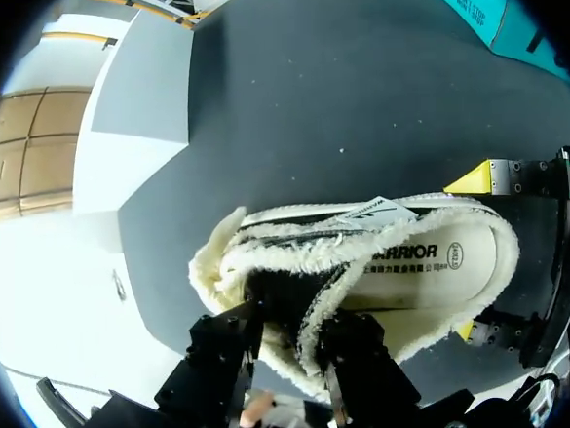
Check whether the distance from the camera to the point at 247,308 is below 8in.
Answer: Yes
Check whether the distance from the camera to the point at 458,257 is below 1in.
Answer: No
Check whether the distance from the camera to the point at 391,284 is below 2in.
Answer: No
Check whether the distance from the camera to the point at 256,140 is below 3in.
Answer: No
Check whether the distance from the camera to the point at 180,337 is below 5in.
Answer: No
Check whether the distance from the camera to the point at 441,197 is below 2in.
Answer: No
